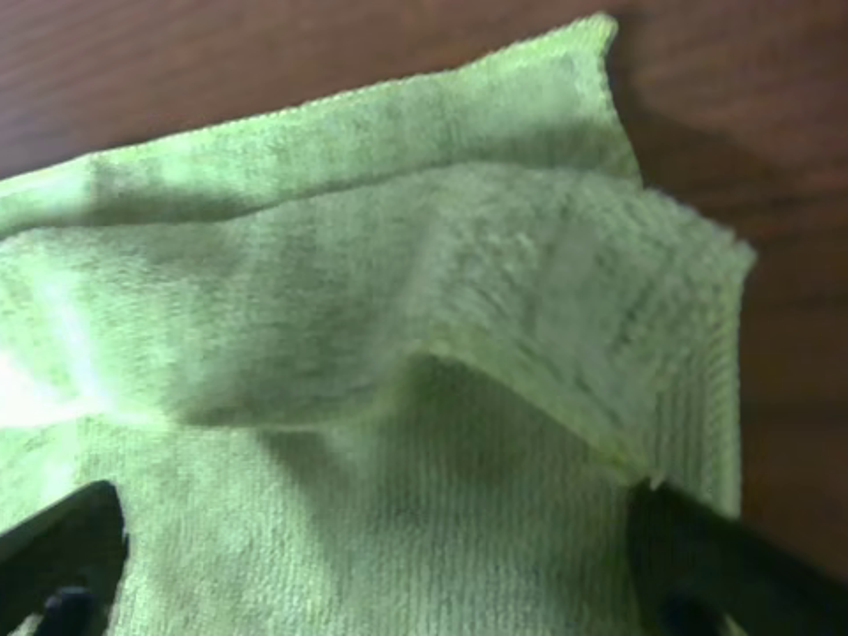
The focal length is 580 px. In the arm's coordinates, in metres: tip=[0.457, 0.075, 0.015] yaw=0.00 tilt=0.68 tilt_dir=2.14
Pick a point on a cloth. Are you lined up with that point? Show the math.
Cloth: pixel (347, 317)
Spot straight below the gripper: (401, 507)
Error right in the picture: about -0.009 m
Error up in the picture: about 0.037 m
Picture right, in the arm's axes = (cos(yaw), sin(yaw)) = (cos(0.00), sin(0.00)) = (1.000, 0.000)
Picture up, in the arm's axes = (-sin(yaw), cos(yaw)) = (0.000, 1.000)
Move = error right * picture right + error up * picture up = -0.009 * (1.000, 0.000) + 0.037 * (0.000, 1.000) = (-0.009, 0.037) m
Target = tip + move = (0.457, 0.075) + (-0.009, 0.037) = (0.448, 0.112) m
Distance to move = sqrt((-0.009)^2 + 0.037^2) = 0.038 m
Lined up (within 0.02 m)? 0.038 >= 0.02, so no
